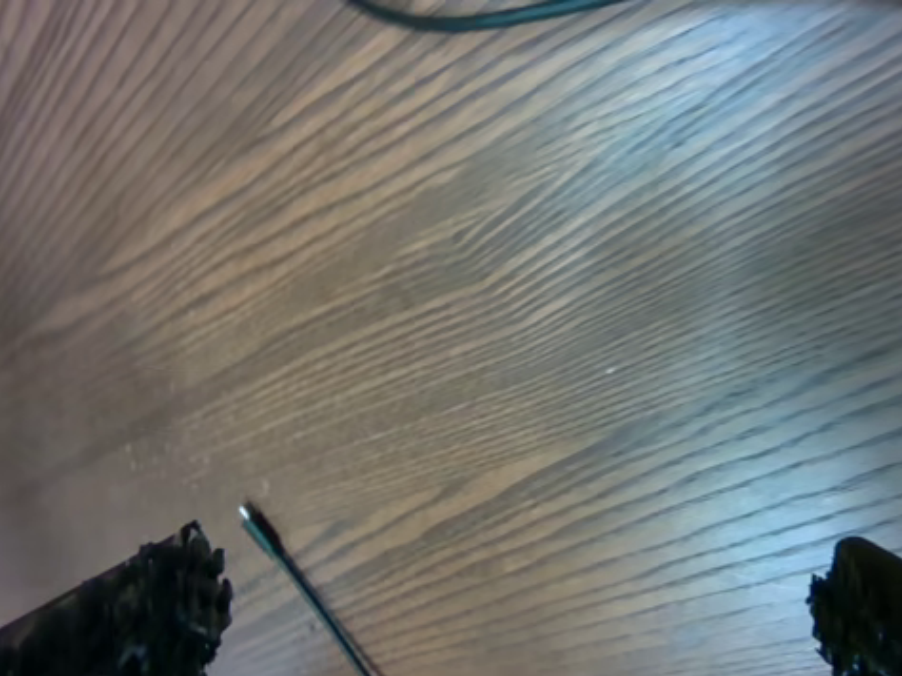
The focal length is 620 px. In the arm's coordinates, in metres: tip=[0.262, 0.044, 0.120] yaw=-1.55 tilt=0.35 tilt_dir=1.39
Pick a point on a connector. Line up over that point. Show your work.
Connector: pixel (254, 518)
Spot straight below the gripper: (661, 317)
Gap right in the picture ≈ -0.201 m
Gap up in the picture ≈ -0.136 m
Picture right, in the arm's axes = (cos(yaw), sin(yaw)) = (cos(-1.55), sin(-1.55)) = (0.021, -1.000)
Picture up, in the arm's axes = (-sin(yaw), cos(yaw)) = (1.000, 0.021)
Move = gap right * picture right + gap up * picture up = -0.201 * (0.021, -1.000) + (-0.136) * (1.000, 0.021) = (-0.140, 0.198) m
New position = tip + move = (0.262, 0.044) + (-0.140, 0.198) = (0.122, 0.242) m
Length of the move = sqrt((-0.140)^2 + 0.198^2) = 0.242 m
Lined up before the move (within 0.02 m)? 0.242 >= 0.02, so no
